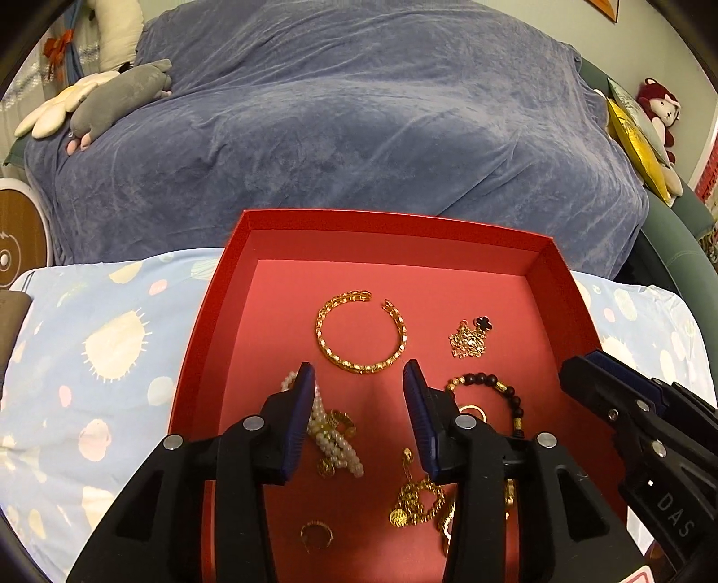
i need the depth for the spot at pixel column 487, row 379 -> Approximately 6.3 inches
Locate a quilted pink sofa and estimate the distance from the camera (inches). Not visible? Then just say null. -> null
